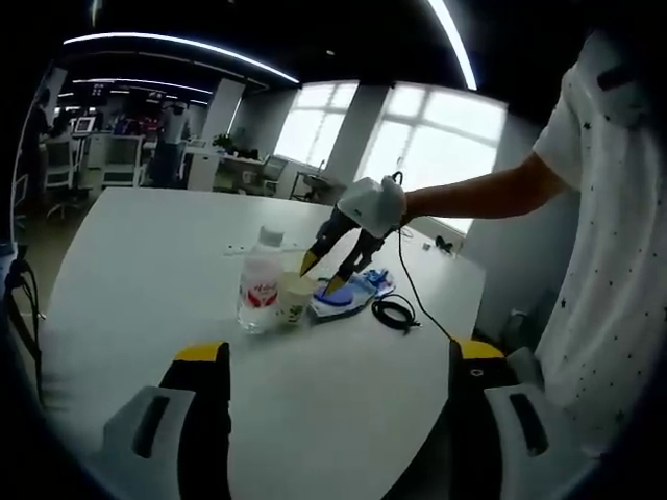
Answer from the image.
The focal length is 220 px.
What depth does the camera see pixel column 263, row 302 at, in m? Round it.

It's roughly 0.30m from the lens.

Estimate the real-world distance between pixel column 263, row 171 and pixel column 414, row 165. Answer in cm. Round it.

227cm

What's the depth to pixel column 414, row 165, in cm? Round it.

260cm from the camera.

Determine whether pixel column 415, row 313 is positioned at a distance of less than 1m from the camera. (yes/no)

yes

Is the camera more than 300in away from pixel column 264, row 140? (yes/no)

no

